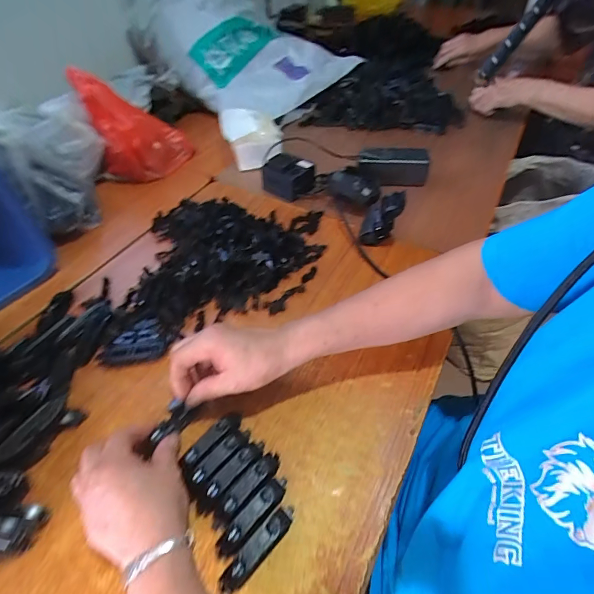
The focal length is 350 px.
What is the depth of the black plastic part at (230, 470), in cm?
34.6
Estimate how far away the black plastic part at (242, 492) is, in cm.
33.7
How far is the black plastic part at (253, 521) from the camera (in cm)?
32.2
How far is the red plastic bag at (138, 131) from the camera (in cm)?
66.8
